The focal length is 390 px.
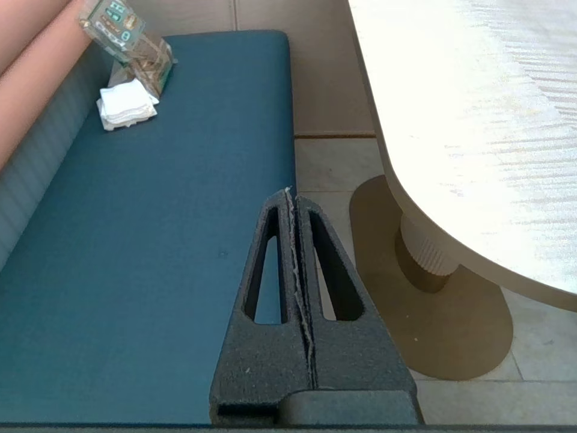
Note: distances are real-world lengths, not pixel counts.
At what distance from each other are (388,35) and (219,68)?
2.347 ft

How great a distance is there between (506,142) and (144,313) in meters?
0.555

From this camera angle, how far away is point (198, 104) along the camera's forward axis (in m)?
1.040

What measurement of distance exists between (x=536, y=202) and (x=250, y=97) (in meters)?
0.835

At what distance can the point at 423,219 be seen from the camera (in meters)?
0.349

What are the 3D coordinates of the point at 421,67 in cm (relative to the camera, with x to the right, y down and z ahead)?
(16.8, -19.0, 51.4)

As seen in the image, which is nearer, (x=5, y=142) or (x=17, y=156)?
(x=5, y=142)

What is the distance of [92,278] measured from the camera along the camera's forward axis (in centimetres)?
67.0

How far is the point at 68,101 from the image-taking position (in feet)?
3.068

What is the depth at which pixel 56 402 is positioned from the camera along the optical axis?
527mm

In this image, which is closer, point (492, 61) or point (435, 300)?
point (492, 61)

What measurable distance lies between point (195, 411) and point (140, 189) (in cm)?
48.3

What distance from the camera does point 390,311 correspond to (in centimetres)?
112.1

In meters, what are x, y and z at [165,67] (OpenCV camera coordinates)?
(-0.356, -0.430, 1.099)

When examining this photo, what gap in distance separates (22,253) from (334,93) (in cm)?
126.0

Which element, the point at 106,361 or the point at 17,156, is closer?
the point at 106,361

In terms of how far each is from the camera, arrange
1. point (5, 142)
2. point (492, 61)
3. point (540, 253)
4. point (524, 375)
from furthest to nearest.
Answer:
point (524, 375) → point (5, 142) → point (492, 61) → point (540, 253)

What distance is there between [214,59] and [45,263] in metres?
0.814

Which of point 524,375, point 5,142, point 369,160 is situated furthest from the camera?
point 369,160

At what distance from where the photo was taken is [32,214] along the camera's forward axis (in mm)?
784

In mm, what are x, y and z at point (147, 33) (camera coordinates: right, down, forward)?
(-396, -514, 1061)

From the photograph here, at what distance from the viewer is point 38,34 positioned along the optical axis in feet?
2.480

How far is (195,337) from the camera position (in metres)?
0.599
